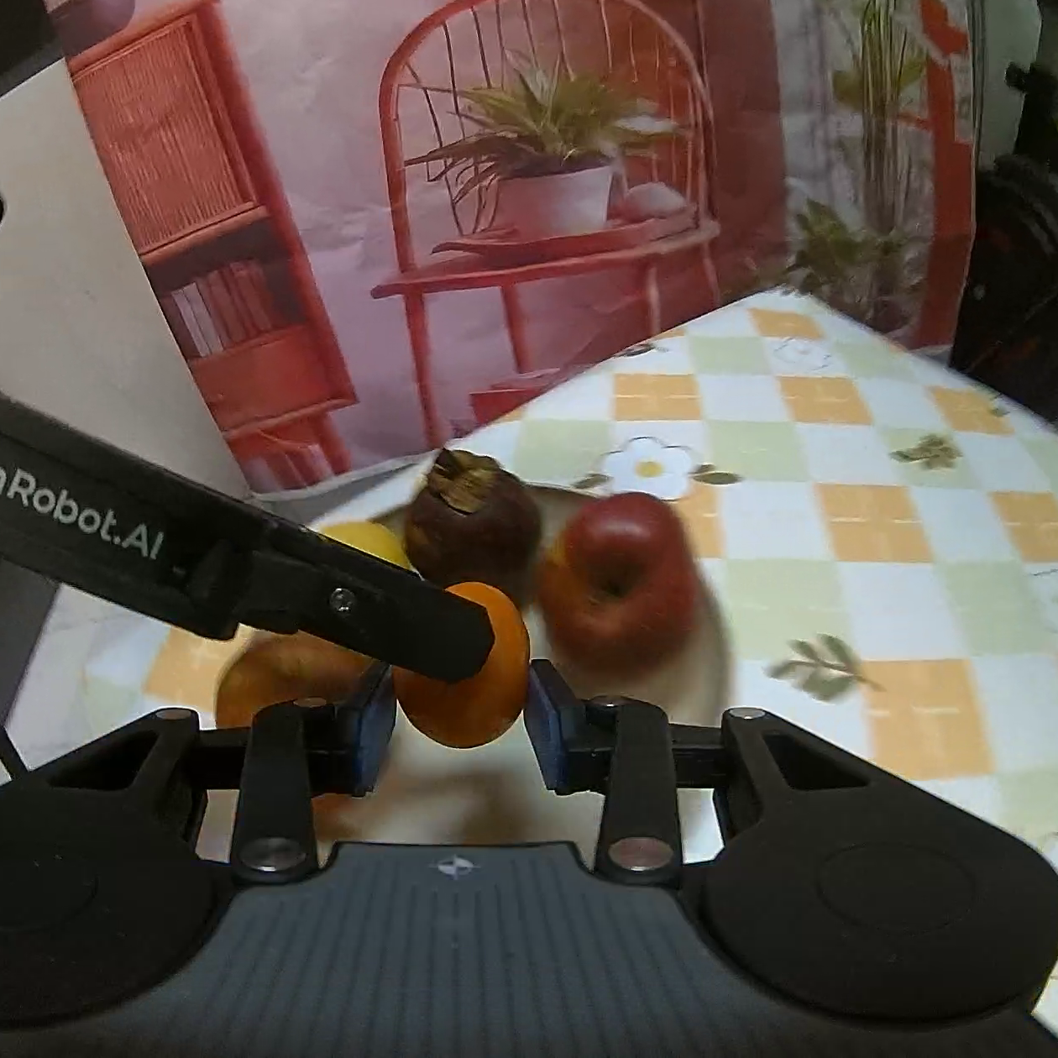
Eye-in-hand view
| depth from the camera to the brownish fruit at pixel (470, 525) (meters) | 0.23 |
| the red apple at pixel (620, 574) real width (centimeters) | 5 |
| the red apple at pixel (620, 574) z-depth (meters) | 0.19 |
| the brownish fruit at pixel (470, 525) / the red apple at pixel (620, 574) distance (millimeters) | 63 |
